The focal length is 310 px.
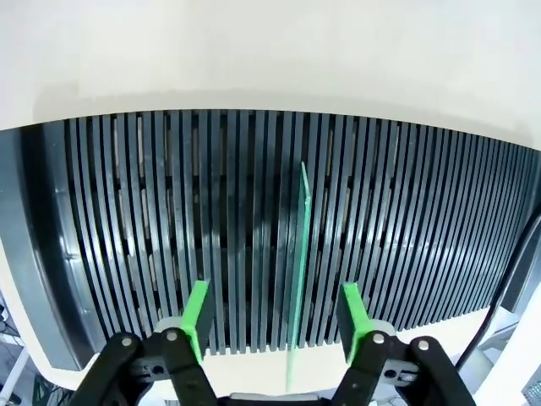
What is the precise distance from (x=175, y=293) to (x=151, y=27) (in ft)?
0.570

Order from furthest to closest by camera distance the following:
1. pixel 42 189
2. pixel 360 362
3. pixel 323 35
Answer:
1. pixel 323 35
2. pixel 42 189
3. pixel 360 362

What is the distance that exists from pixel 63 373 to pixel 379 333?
31.5 centimetres

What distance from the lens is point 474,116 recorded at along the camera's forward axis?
0.690 ft

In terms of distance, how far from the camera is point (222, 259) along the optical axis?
0.630ft

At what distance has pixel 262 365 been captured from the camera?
25.7 cm

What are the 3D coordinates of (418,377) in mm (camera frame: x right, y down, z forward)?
(53, 59, 87)

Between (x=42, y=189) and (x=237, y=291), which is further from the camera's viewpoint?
(x=237, y=291)

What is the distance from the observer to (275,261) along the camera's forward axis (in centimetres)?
19.6

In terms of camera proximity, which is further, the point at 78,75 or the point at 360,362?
the point at 78,75

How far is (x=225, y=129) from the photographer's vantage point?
0.543ft

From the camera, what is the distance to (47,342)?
16.2 cm

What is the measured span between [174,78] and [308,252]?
0.142 meters

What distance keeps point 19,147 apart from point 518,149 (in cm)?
37.4

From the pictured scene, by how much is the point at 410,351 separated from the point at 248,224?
12.2 centimetres

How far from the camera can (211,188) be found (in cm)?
17.2

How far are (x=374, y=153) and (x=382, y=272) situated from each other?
0.299 feet

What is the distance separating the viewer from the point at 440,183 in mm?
198

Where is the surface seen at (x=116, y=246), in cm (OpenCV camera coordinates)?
(-9.7, 2.2, 17.4)

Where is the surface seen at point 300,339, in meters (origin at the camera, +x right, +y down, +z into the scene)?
(0.025, 0.103, 0.226)

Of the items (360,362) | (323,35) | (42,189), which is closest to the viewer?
(360,362)

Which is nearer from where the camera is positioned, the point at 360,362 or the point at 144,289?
the point at 360,362

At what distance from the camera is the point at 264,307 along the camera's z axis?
0.683ft
